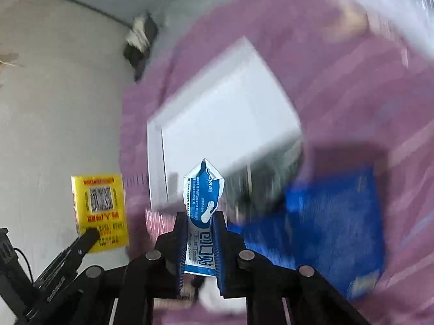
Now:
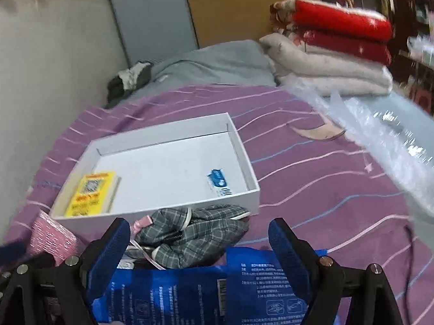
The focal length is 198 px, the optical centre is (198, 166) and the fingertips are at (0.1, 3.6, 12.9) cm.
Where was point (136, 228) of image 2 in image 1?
[219, 201]
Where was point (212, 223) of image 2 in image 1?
[270, 175]
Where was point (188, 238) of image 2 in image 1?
[256, 194]
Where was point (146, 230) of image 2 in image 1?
[228, 201]
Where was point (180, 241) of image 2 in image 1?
[251, 198]
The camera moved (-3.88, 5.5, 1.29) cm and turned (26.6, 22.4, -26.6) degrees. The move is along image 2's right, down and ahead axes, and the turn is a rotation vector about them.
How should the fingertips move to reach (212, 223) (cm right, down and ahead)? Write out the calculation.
Same point in image 1: (270, 175)
Lens distortion: small
Without the rotation = (270, 175) rotated by (-26.6, -22.4, 26.6) degrees = (160, 289)
Shift in y = 289 − 223 = 66 px
Pixels from centre = 289 − 166 = 123 px
Depth = (focal length × move down − pixels from centre × move ahead) / shift = (198 × 5.5 − 123 × 1.29) / 66 = (1089 − 158.67) / 66 = 930.33 / 66 = 14.1 cm
Right of the camera ≈ 1.1 cm
Down from the camera ≈ 4.2 cm
Offset = (right, down, depth) − fingertips = (1.1, 4.2, 14.1) − (0.1, 3.6, 12.9) = (1.0, 0.6, 1.2) cm
Between the fingers? maybe
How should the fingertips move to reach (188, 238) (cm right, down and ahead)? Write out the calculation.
Same point in image 1: (256, 194)
Lens distortion: small
Without the rotation = (256, 194) rotated by (-26.6, -22.4, 26.6) degrees = (135, 308)
Shift in y = 308 − 238 = 70 px
Pixels from centre = 308 − 166 = 142 px
Depth = (focal length × move down − pixels from centre × move ahead) / shift = (198 × 5.5 − 142 × 1.29) / 70 = (1089 − 183.18) / 70 = 905.82 / 70 = 12.9 cm
Right of the camera ≈ -0.7 cm
Down from the camera ≈ 5.0 cm
Offset = (right, down, depth) − fingertips = (-0.7, 5.0, 12.9) − (0.1, 3.6, 12.9) = (-0.8, 1.4, 0.0) cm
Between the fingers? maybe
